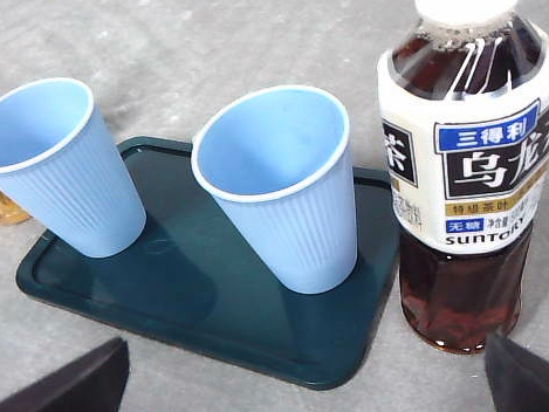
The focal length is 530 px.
From the tips of the fingers, how far forward along the approach axis is the tray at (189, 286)? A rough figure will do. Reply in plain English. Roughly 21 centimetres.
Need to align with the label at (467, 159): what's my horizontal and vertical correction? A rough figure will do. Reply in plain English. The move is 5 centimetres right and 3 centimetres up.
What vertical correction in the tool frame aligns the tool tip with the bottle at (469, 89)? A rough figure will do. Reply in plain English. Go 5 centimetres up.
If I'm looking through this camera, how far away is the label at (467, 159)? A rough figure will do. Reply in plain English. Roughly 17 centimetres from the viewpoint.
Along the approach vector, what's the offset from the TCP to the bottle at (469, 89)? A rough figure will do. Reply in plain English. Looks like 6 centimetres.
Is the gripper currently to the right of the bottle at (469, 89), so that it must move left? No
How far across, left or right, is the tray from the jaws? A rough figure will do. Reply in plain English. 8 centimetres left, roughly.
